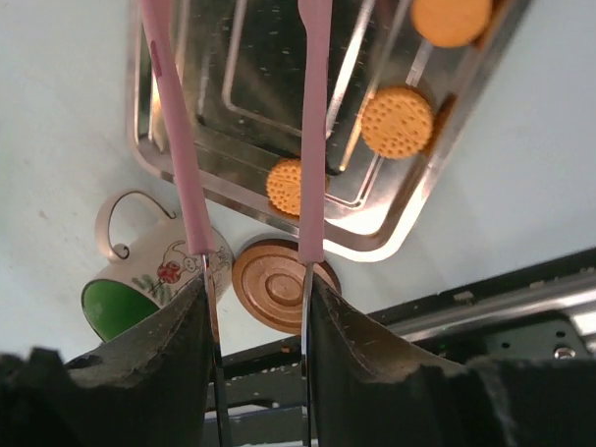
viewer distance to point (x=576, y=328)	0.342 meters.
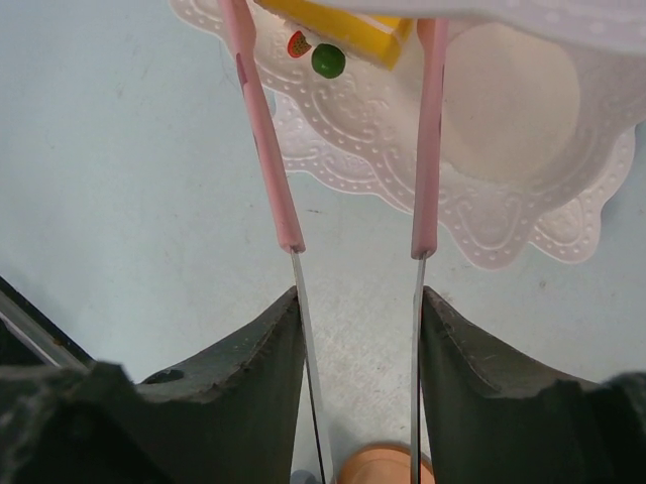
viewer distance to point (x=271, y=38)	0.190 meters.
